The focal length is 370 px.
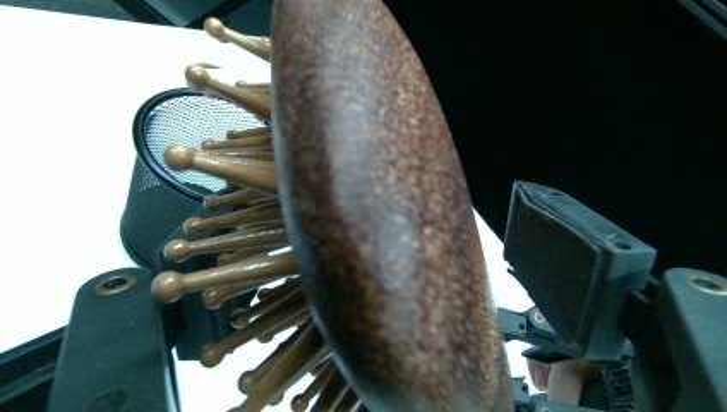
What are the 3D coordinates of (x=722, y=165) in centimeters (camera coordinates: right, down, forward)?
(77.3, -8.7, 79.6)

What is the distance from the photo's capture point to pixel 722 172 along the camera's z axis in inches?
31.33

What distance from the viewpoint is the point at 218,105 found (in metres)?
0.24

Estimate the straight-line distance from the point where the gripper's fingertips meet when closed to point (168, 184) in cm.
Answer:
12.8

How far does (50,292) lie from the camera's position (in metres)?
0.21

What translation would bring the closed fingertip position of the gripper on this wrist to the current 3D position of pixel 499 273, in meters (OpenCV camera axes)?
(0.161, 0.083, 0.354)

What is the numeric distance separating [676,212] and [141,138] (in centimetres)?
102.9

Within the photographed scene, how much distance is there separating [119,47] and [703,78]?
1.08m

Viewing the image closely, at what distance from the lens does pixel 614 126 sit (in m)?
0.85

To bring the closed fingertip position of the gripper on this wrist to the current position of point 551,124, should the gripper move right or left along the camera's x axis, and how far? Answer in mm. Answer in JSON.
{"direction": "right", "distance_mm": 452}

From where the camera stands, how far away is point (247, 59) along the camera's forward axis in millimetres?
468

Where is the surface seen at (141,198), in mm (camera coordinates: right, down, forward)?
(-128, -5, 213)

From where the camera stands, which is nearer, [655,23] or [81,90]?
[81,90]

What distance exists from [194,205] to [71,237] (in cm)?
10.8

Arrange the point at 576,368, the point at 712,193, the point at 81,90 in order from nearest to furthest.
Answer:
the point at 576,368, the point at 81,90, the point at 712,193

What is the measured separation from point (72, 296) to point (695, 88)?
3.663 ft

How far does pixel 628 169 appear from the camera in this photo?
85.2cm

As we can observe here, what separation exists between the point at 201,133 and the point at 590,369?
0.829ft

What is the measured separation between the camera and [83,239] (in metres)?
0.23

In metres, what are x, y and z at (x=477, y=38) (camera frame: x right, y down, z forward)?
(0.297, -0.437, 0.967)

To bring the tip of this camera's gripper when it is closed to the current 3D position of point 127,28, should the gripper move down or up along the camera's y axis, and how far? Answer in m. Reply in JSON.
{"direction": "up", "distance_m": 0.191}

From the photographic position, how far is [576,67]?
872 millimetres

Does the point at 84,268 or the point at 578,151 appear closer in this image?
the point at 84,268

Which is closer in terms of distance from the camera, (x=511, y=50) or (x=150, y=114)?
(x=150, y=114)

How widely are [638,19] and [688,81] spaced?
0.17 metres

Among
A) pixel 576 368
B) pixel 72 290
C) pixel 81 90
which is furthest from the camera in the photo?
pixel 81 90

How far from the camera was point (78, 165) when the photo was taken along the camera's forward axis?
260 millimetres
